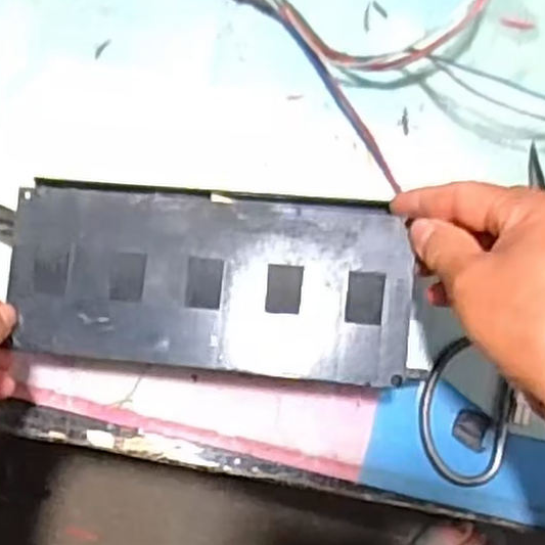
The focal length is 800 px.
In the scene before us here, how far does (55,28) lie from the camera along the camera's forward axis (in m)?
0.49

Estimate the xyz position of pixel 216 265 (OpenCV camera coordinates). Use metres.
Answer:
(-0.029, -0.003, 0.401)

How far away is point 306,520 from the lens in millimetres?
718

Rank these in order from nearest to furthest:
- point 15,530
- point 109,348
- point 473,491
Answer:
point 109,348, point 473,491, point 15,530

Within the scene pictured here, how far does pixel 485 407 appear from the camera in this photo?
0.45 metres

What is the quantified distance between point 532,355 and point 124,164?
26.8 centimetres

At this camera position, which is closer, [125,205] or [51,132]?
[125,205]

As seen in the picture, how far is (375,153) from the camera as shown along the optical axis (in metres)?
0.47

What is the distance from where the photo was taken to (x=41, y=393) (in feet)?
1.50

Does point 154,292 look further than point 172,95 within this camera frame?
No

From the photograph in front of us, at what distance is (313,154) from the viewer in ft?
1.57

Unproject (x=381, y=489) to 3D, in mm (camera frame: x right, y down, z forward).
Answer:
(62, 123, 451)

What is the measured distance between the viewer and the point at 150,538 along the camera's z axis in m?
0.72

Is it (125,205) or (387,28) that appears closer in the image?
(125,205)

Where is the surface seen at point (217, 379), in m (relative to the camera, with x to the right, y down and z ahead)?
(-0.032, 0.062, 0.457)

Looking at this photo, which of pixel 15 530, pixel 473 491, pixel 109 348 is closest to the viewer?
pixel 109 348

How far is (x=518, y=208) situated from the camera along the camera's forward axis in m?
0.35

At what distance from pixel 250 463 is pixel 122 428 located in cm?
7.7

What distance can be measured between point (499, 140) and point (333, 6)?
125 millimetres

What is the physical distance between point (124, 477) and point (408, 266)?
0.43 m

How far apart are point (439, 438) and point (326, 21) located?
251 millimetres

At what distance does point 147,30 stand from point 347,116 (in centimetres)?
13.2

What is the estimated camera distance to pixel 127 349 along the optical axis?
400 mm
